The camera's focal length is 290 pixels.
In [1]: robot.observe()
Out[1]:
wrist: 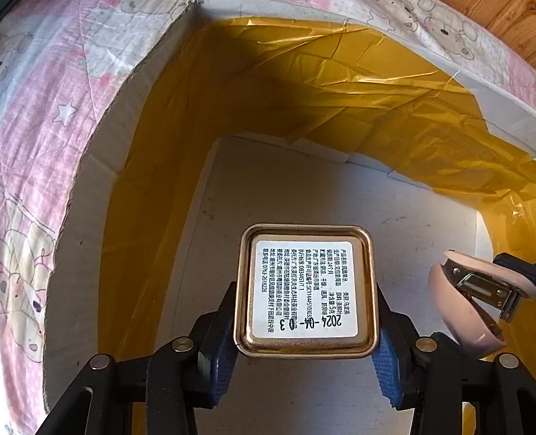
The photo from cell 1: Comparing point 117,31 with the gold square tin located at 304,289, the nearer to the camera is the gold square tin located at 304,289.
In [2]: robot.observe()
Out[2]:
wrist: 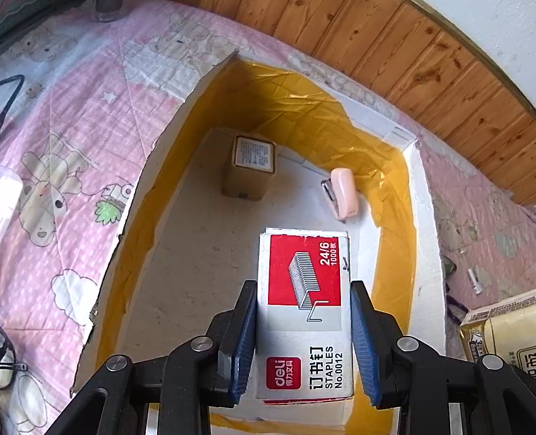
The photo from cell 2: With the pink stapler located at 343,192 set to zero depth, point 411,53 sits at 2.4 in.
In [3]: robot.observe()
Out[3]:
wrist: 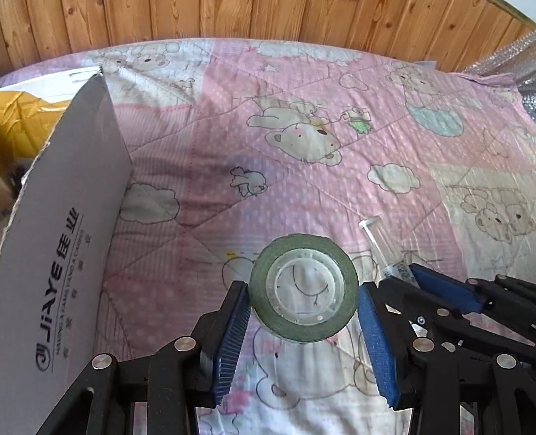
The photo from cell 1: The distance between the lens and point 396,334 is 3.0 in.
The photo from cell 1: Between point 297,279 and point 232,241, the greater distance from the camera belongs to point 232,241.
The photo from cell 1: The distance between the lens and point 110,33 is 8.0 in.
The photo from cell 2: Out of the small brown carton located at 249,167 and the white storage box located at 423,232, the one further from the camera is the small brown carton.
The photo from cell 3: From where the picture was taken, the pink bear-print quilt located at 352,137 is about 12.0 in away.
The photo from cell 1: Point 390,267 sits 7.4 in from the camera.
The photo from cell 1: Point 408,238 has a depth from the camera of 7.6 in.
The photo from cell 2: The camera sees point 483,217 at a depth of 18.5 in.
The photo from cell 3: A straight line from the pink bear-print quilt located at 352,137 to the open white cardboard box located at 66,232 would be 11.4 in long.
